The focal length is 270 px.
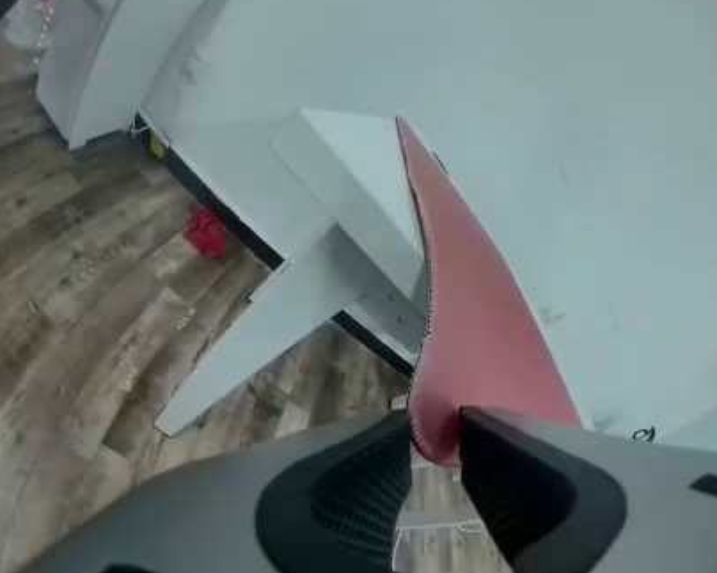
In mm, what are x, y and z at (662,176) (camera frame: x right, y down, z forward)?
(1033, -402, 514)

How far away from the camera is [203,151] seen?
854 mm

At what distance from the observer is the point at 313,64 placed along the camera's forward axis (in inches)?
25.06

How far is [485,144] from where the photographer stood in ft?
2.17

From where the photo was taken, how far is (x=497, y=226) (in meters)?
0.80

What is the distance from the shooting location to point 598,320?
3.062 ft

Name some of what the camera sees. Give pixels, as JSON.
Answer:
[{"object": "mat", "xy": [469, 297]}]

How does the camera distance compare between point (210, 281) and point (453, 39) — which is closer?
point (453, 39)

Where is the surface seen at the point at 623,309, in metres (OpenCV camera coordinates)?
(1.227, 0.119, 0.869)

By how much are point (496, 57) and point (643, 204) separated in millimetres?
747

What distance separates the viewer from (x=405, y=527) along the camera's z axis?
0.84m

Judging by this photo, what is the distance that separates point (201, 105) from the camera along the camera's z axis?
0.76 metres

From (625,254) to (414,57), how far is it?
3.455 ft

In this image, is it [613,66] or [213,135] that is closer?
[613,66]

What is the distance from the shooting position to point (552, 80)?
1.635 feet

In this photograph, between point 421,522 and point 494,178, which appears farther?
point 421,522

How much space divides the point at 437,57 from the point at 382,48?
149 mm

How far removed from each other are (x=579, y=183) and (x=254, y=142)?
3.482 feet
